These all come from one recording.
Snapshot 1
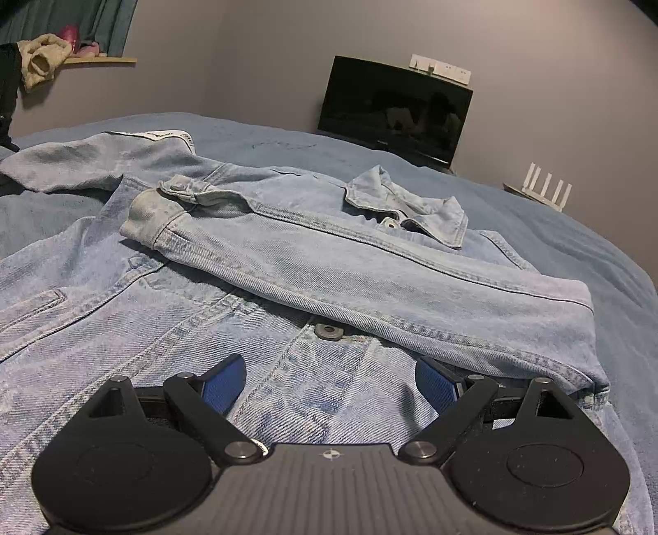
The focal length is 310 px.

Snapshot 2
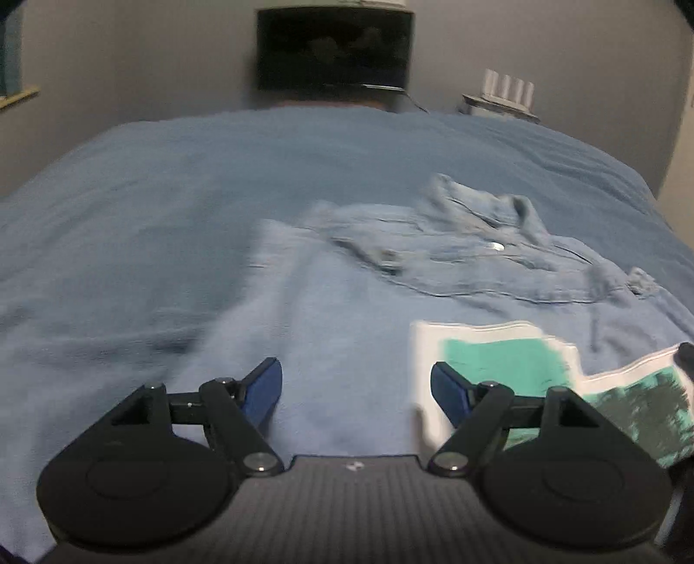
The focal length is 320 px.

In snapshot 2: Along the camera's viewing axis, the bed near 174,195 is 42 cm out.
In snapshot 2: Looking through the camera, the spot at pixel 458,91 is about 145 cm away.
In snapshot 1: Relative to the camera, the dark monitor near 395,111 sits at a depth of 140 cm.
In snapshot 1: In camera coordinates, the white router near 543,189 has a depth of 137 cm.
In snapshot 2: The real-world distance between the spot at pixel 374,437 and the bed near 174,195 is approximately 45 cm.
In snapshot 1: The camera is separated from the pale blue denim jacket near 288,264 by 24 cm.
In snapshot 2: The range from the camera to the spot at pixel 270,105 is 153 cm.
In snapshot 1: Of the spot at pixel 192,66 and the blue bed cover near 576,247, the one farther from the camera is the spot at pixel 192,66.
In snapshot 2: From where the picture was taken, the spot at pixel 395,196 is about 45 cm away.
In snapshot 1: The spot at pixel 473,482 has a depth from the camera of 4 cm.
